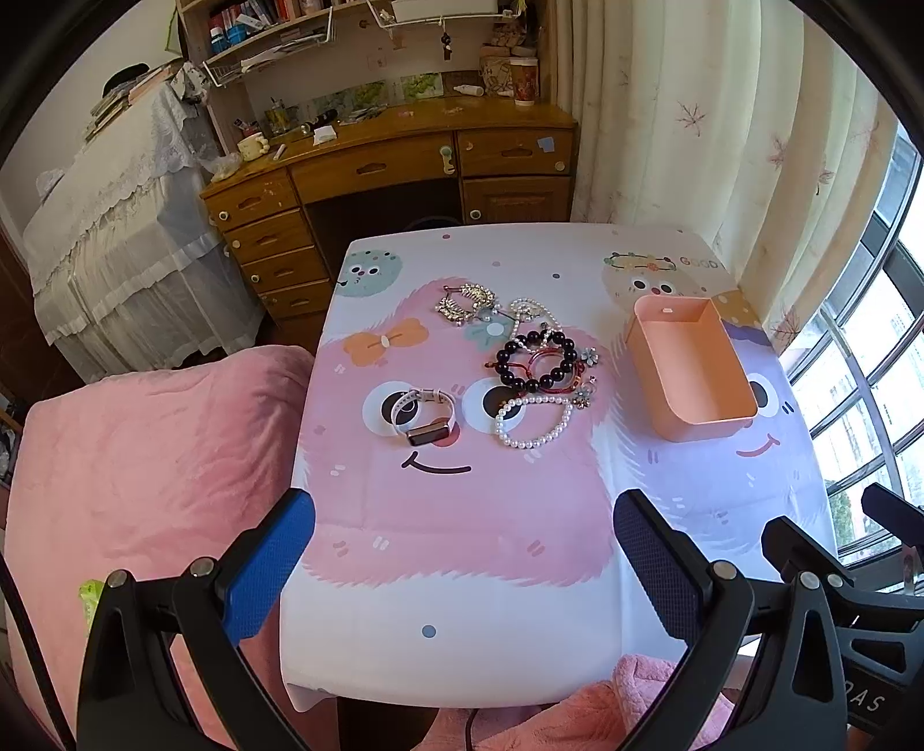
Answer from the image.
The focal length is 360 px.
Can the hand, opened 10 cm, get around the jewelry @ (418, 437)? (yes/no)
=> Yes
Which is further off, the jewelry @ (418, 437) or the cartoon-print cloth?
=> jewelry
